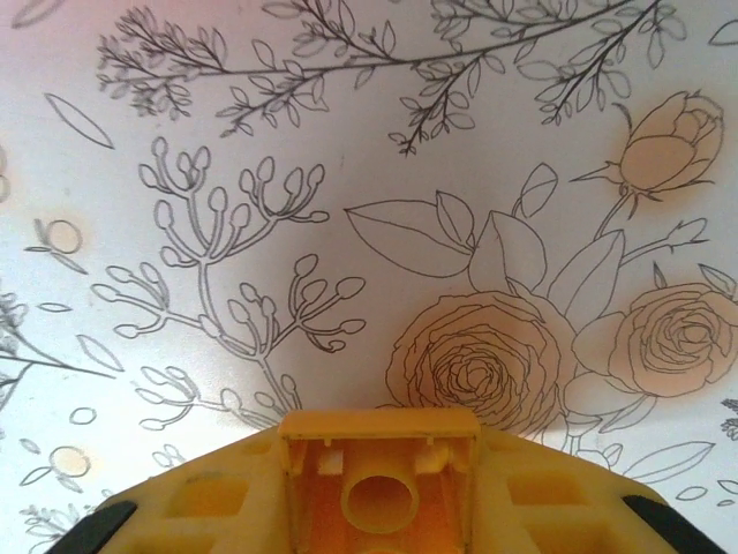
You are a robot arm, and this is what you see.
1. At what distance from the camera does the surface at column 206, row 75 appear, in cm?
8.0cm
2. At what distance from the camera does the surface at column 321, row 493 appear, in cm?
8.5cm
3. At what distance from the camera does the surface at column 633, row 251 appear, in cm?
8.7cm
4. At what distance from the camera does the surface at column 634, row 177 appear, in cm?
8.3cm
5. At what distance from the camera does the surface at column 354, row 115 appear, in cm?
8.1cm
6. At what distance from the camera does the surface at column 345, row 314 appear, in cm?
9.3cm
